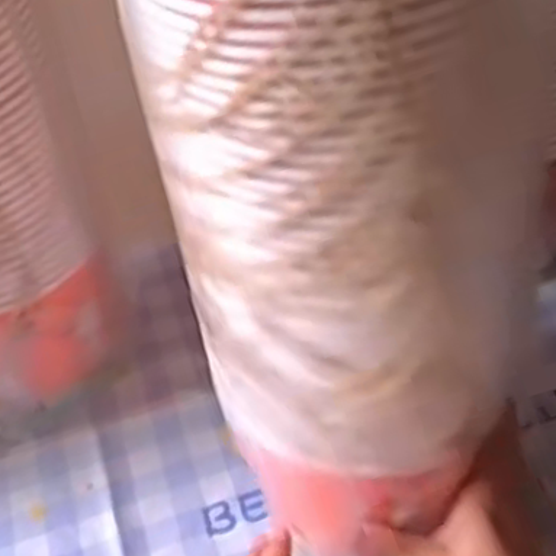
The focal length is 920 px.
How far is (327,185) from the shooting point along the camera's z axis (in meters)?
0.361

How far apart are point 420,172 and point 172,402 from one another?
0.400 m

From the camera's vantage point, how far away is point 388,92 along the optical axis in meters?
0.331

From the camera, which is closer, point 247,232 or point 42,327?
point 247,232

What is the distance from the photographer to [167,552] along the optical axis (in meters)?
0.626

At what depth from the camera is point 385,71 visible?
326mm

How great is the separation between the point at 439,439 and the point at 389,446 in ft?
0.088

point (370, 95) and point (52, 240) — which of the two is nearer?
point (370, 95)

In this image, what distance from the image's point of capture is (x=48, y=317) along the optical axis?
2.146ft

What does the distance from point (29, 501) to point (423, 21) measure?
483mm

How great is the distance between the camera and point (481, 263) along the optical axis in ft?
1.374

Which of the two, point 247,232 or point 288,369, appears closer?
point 247,232

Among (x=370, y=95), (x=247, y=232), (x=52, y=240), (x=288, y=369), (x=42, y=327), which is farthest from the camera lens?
(x=42, y=327)

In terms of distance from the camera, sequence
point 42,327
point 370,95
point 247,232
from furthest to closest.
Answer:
point 42,327 > point 247,232 > point 370,95

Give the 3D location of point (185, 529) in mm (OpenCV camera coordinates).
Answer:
(-61, 164, 636)

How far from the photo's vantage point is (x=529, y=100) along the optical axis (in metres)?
0.371

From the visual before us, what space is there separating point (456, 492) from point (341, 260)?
20.7 cm

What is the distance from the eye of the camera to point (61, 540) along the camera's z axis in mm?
639

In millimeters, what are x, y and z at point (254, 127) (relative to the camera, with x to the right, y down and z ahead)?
(-9, -58, 351)

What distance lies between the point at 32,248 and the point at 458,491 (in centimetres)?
29.7

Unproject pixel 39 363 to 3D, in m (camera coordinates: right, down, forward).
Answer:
(-0.172, 0.060, 0.678)

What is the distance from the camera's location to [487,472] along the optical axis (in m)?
0.536

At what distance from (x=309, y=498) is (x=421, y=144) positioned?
245 mm
